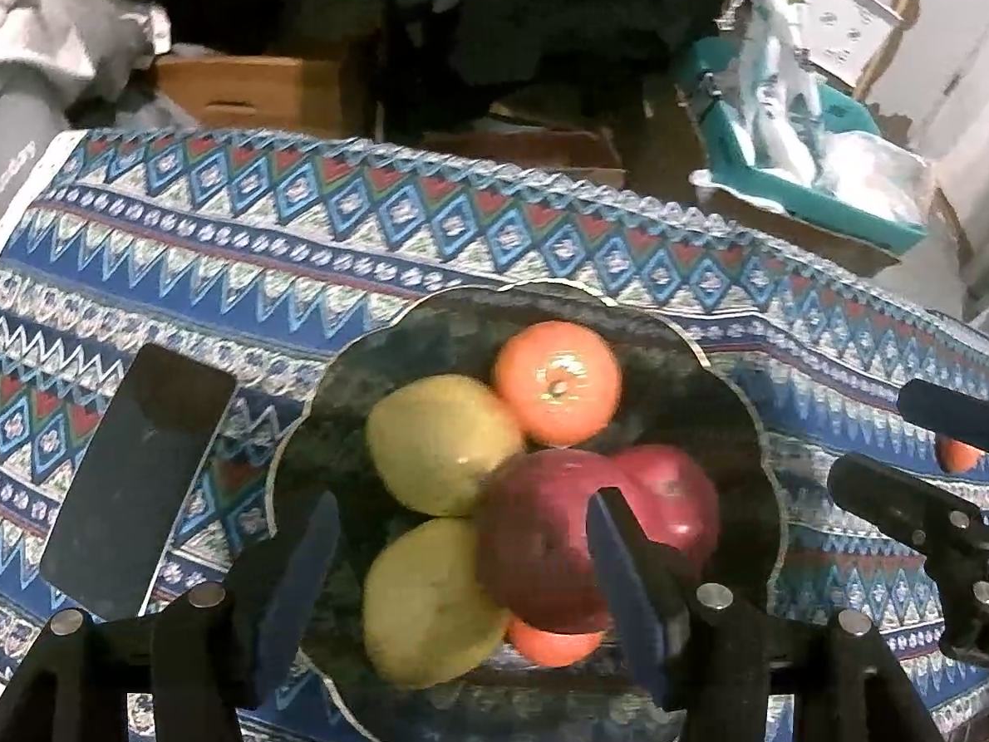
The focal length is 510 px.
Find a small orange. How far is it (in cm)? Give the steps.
Position in the image: (555, 374)
Edge pixels: (524, 329), (598, 432)
Span in pixels = sqrt((598 - 524)^2 + (432 - 329)^2) = 127 px
Actual span ≈ 6.2 cm
Depth = focal length * actual span / span in pixels = 510 * 6.2 / 127 = 24.9 cm
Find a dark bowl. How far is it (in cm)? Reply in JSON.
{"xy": [514, 723], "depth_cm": 20.0}
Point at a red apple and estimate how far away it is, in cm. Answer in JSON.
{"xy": [533, 565], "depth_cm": 15.9}
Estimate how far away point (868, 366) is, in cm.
31.7
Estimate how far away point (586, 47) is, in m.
0.503
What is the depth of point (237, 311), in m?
0.286
